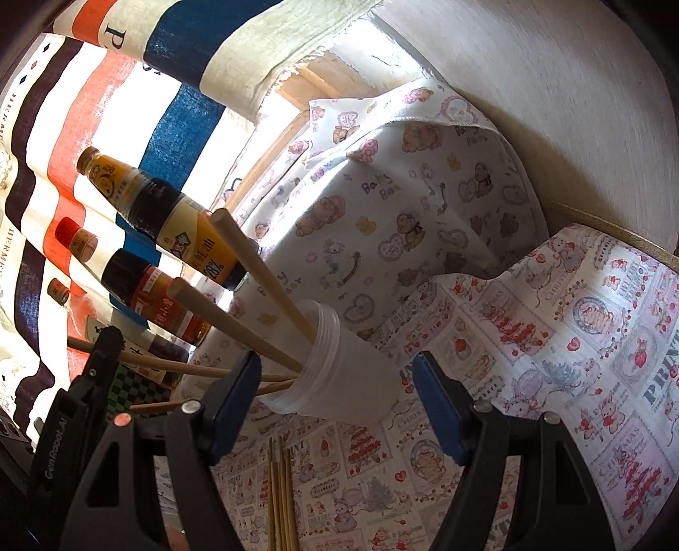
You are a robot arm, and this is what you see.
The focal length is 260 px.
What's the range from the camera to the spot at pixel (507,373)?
It's about 14.4 centimeters away.
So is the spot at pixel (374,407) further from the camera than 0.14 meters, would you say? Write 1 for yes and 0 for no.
1
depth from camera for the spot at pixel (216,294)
Maybe 32.1 centimeters.
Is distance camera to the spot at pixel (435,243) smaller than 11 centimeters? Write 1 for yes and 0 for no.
0
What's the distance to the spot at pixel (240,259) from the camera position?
Somewhere near 9.7 centimeters.
